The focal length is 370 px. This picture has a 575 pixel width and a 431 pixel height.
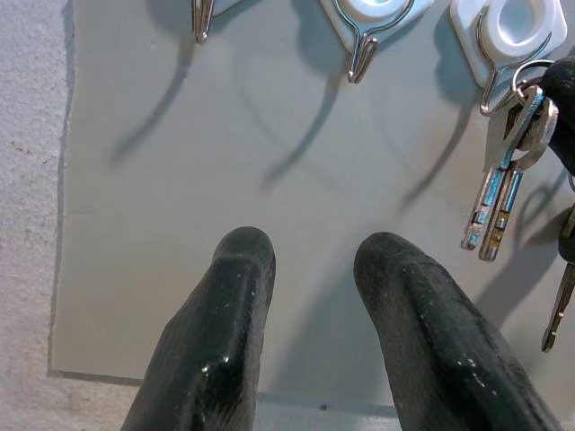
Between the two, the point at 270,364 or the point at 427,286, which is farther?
the point at 270,364

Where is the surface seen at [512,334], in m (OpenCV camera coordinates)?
(0.119, 0.065, 0.196)

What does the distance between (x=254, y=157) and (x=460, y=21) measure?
0.102 meters

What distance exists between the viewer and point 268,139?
15.7 centimetres

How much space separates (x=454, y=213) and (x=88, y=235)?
6.56 inches

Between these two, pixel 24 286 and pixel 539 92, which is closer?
pixel 539 92

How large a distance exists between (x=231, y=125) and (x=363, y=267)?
0.290ft

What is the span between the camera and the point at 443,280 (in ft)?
0.238

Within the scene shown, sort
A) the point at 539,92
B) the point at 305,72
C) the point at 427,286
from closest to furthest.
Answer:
the point at 427,286 → the point at 539,92 → the point at 305,72

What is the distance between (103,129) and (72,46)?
3.3 cm

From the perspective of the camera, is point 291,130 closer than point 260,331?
No

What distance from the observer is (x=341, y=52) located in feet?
0.506

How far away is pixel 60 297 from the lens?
164mm

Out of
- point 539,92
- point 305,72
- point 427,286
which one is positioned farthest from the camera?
point 305,72

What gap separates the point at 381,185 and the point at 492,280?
0.262ft

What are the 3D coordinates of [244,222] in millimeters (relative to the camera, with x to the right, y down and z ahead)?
(-21, 4, 164)

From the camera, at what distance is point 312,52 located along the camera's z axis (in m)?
0.153

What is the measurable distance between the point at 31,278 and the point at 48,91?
82 millimetres

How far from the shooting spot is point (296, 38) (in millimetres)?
151

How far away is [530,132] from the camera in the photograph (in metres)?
0.122

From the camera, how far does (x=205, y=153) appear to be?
0.510 feet

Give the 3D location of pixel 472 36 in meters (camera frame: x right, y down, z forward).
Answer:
(0.076, -0.074, 0.152)

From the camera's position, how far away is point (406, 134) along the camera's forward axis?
0.163m
